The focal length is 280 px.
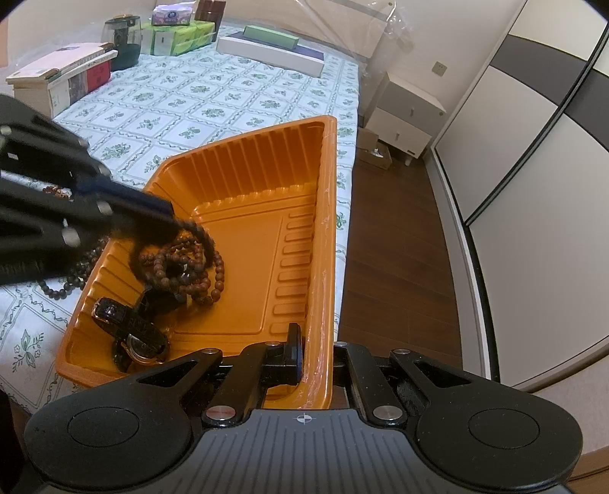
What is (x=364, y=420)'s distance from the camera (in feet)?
0.174

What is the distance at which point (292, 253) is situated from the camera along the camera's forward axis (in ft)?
0.787

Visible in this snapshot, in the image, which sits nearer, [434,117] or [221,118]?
[221,118]

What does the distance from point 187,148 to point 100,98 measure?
0.316m

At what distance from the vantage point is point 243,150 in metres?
0.286

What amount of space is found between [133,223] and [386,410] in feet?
0.416

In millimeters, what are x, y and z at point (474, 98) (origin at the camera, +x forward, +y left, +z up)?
(1391, -1124, 1088)

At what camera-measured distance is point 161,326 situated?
0.710 feet

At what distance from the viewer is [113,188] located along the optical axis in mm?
108

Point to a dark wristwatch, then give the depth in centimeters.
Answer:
(129,334), 17.0 centimeters

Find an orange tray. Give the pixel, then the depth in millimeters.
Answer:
[266, 266], 238 millimeters

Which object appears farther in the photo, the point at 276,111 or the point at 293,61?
the point at 293,61

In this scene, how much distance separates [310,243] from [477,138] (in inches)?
64.42

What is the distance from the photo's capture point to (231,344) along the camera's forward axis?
19.8 centimetres

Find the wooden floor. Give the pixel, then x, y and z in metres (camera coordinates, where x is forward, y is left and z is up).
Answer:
(400, 266), at (1.179, -0.413, -0.012)

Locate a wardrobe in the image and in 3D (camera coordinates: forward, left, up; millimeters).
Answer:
(533, 189), at (867, -951, 306)

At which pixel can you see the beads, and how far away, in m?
(182, 262), 0.222 m

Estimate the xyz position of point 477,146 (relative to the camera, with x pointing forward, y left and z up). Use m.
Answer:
(1.306, -0.989, 0.671)

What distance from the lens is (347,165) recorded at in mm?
492

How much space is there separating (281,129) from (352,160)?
27.5cm

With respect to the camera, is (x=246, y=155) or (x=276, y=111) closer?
(x=246, y=155)

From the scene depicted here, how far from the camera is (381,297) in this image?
105.4 centimetres

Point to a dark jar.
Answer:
(124, 39)
